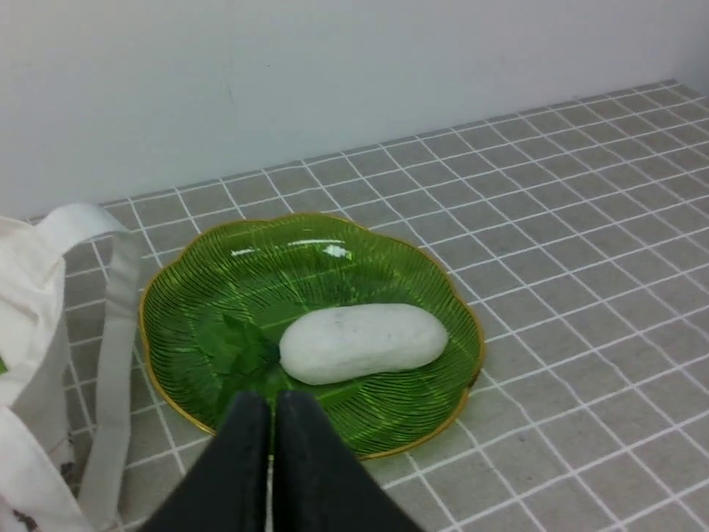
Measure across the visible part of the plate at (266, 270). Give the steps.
True span ≈ 23.2 cm
Opposite edges: (141, 302), (482, 360)
Span in the image = √((482 − 141)² + (360 − 302)²) = 346 px
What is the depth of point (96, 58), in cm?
50.8
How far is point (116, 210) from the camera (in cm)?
57.6
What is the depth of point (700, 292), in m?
0.501
